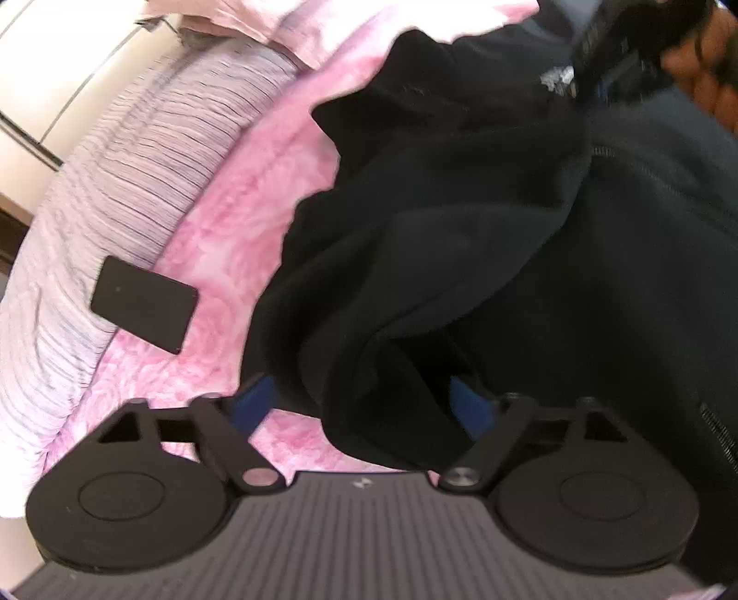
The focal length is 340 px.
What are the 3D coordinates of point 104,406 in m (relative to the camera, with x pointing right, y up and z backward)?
(-0.316, -0.132, -0.309)

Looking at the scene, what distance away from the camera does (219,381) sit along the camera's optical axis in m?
0.257

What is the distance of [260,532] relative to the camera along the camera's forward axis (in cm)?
4.5

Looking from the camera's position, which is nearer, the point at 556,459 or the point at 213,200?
the point at 556,459

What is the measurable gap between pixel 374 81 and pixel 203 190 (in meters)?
0.243

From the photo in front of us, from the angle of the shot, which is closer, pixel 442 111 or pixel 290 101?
pixel 442 111

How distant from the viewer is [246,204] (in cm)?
33.2

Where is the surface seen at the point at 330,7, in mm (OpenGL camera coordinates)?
(-52, 423, -362)

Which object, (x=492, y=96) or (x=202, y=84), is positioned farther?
(x=202, y=84)

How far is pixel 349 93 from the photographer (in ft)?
0.994

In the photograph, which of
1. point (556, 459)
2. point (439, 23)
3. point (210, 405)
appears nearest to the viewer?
point (556, 459)

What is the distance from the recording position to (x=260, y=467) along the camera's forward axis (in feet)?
0.211

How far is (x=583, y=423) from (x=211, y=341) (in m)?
0.280

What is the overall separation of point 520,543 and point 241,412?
9.3 cm

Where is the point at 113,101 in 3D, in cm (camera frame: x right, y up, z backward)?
(-60.9, 47.3, -55.0)

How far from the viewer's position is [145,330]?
0.304m

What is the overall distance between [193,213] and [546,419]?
16.14 inches

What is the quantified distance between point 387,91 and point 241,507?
349mm

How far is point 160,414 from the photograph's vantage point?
82 mm

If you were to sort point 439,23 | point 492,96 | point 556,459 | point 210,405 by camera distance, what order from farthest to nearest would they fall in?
1. point 439,23
2. point 492,96
3. point 210,405
4. point 556,459

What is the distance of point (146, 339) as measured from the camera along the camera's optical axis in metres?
0.304

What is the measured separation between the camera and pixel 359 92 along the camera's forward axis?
300 mm

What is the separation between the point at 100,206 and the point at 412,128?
1.254ft
